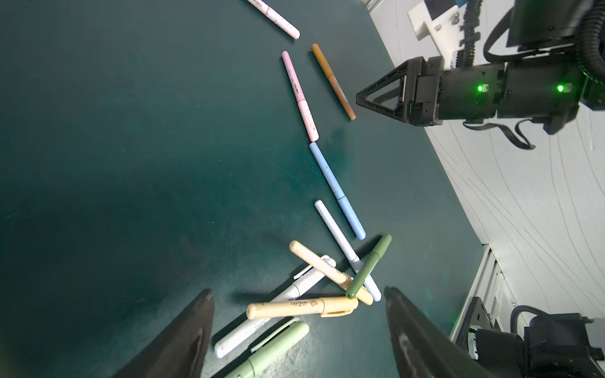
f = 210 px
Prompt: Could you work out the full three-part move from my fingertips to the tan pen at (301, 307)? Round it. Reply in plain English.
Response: To get to the tan pen at (301, 307): 0 inches right, 4 inches down and 2 inches forward.

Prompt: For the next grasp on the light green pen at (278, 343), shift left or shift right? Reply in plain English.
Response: Left, that's it.

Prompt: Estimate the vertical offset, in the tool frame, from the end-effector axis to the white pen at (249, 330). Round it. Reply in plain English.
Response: The TCP, moving up or down in the gripper's frame to center on the white pen at (249, 330), needs to go 4 inches down.

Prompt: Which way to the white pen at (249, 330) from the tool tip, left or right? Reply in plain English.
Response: The white pen at (249, 330)? left.

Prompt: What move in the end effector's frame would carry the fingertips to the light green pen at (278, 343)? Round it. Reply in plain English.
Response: In the end effector's own frame, reaching the light green pen at (278, 343) takes a move of 1 inch left, 4 inches down and 2 inches forward.

